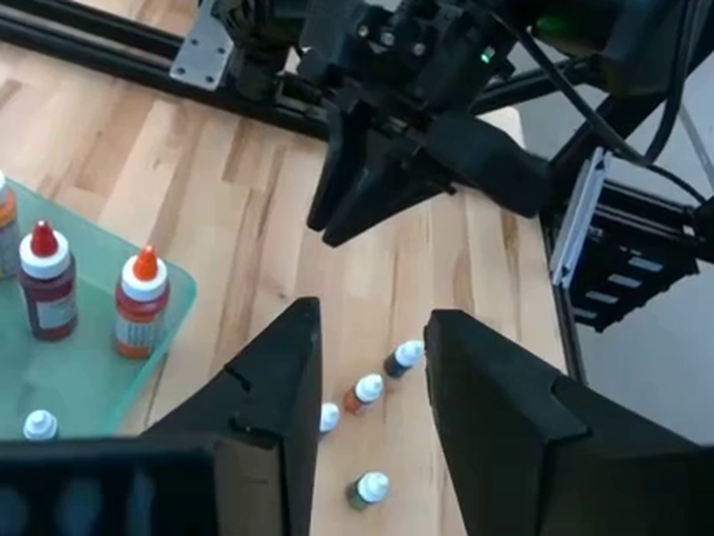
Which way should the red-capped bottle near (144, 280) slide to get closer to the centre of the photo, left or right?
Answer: right
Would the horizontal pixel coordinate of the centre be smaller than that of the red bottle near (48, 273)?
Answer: no
